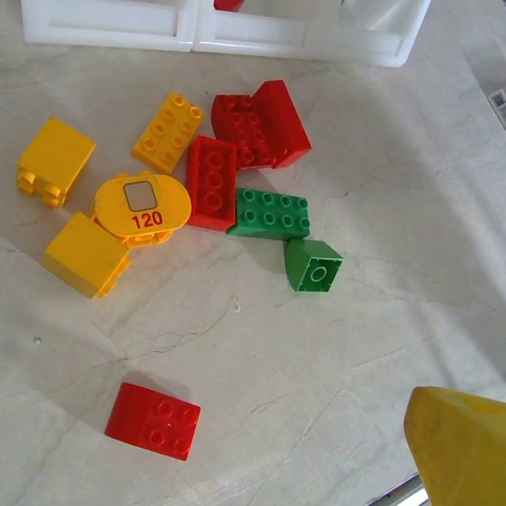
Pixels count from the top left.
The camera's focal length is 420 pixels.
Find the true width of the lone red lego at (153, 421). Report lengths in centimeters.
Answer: 3.2 cm wide.
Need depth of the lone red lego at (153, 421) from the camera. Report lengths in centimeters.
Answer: 24.0 cm from the camera.
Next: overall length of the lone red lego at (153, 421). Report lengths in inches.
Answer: My estimate is 2.0 in.
